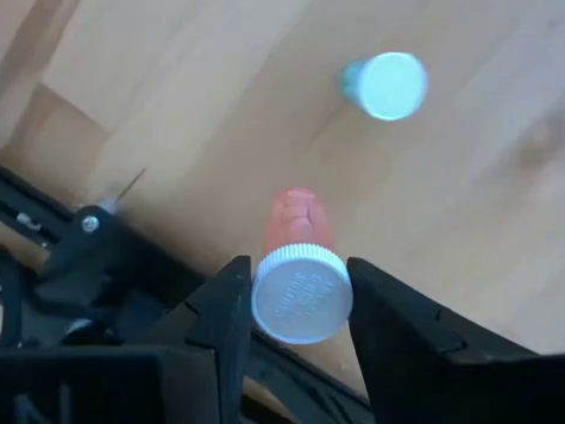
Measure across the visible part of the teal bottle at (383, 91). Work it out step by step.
Real size ≈ 2.6 cm
Edges: (383, 53), (383, 120)
Apparent size = 120 - 53 = 67 px
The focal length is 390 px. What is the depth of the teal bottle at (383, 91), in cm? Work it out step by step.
Depth = focal length × real size / apparent size = 390 × 2.6 / 67 = 15.1 cm
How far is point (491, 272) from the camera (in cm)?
25.8
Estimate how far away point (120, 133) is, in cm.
22.5
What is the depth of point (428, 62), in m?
0.210
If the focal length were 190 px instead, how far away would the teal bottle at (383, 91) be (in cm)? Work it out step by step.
Depth = focal length × real size / apparent size = 190 × 2.6 / 67 = 7.4 cm
